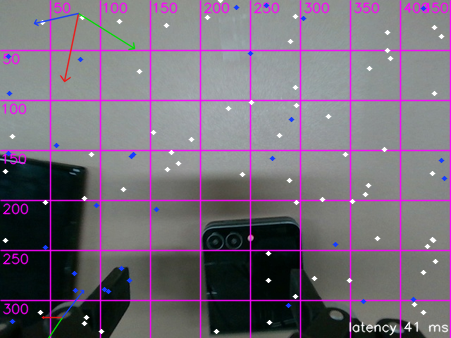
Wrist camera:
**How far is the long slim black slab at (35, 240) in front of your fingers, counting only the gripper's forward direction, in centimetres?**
Roughly 4 cm

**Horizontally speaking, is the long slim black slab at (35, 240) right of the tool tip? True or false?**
False

